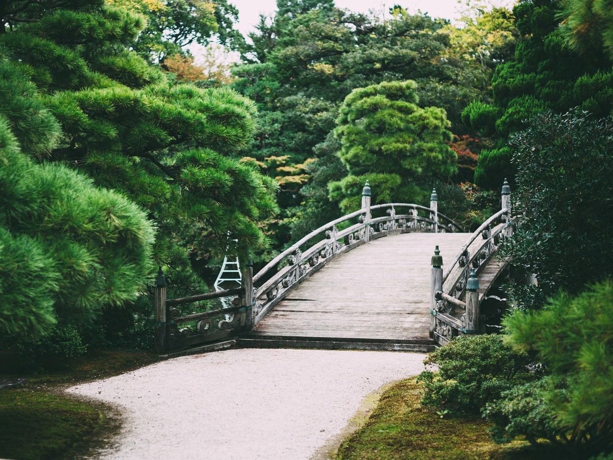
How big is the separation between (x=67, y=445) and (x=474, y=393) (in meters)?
3.28

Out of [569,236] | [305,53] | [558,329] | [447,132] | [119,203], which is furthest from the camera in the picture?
[305,53]

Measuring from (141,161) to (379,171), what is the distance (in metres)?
13.0

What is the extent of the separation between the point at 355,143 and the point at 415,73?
5170 millimetres

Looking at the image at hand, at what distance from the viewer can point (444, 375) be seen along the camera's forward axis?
5872 mm

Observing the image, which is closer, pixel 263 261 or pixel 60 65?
pixel 60 65

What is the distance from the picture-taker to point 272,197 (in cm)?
812

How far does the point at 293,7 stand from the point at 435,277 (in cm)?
2609

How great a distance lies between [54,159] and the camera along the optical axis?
6789 mm

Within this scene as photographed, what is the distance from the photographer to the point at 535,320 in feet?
11.8

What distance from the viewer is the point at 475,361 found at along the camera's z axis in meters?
5.74

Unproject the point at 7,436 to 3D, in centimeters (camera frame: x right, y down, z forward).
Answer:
(-216, 149, 462)

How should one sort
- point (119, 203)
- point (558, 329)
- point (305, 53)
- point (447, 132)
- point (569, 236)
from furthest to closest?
point (305, 53) → point (447, 132) → point (569, 236) → point (119, 203) → point (558, 329)

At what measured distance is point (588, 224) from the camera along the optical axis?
19.7 feet

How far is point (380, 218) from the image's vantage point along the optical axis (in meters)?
16.1

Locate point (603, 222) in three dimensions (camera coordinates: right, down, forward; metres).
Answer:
(2.67, -0.07, 5.94)

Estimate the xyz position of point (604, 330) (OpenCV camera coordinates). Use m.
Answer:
(1.45, 0.49, 3.22)

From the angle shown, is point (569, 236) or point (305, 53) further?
point (305, 53)

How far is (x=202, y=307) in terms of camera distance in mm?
10011

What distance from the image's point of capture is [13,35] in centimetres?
663

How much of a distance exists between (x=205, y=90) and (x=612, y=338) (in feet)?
19.2

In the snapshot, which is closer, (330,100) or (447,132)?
(447,132)

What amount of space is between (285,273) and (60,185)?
7821 mm
